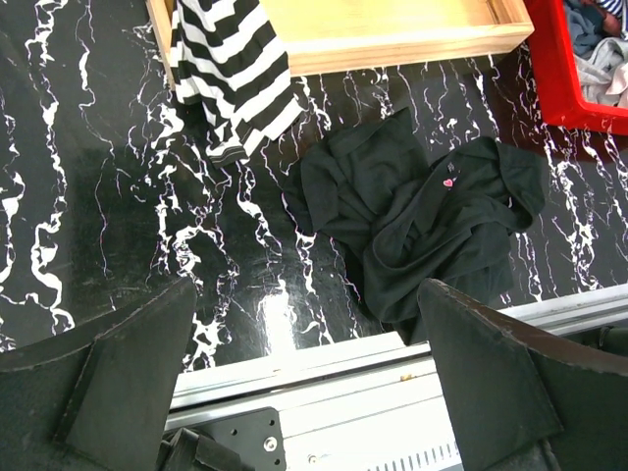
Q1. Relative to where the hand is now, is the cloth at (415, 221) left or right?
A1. right

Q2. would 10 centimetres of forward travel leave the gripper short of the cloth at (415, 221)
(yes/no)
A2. yes

